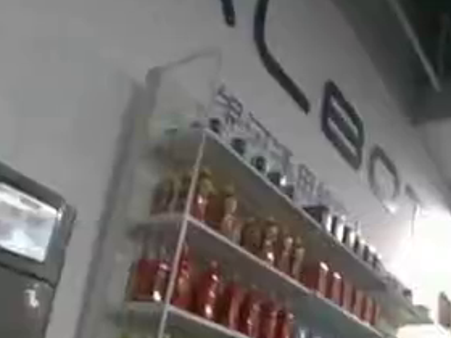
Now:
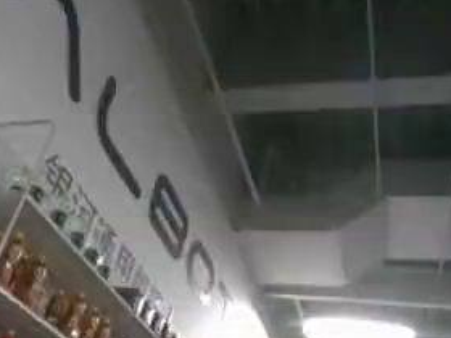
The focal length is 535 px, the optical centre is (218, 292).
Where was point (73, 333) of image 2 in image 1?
[269, 257]
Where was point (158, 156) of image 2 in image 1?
[321, 62]
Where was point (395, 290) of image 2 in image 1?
out of view
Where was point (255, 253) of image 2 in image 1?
[442, 146]
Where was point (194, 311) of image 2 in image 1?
[382, 220]
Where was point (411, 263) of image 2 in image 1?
out of view
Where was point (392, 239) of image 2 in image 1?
out of view
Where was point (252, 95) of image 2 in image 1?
out of view
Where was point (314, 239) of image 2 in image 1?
out of view
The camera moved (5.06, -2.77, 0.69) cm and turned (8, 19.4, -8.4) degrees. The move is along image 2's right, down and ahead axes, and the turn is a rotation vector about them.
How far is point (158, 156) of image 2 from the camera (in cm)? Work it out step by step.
In image 1: (321, 62)
Lens distortion: small
Without the rotation = (321, 62) rotated by (-8, -19.4, 8.4) degrees = (163, 152)
Disparity in x = 163 − 158 = 5 px, too small to triangulate
Estimated depth ≈ 356.6 cm
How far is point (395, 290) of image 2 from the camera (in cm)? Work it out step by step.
In image 1: out of view, so can't triangulate
Estimated depth ≈ 573.3 cm
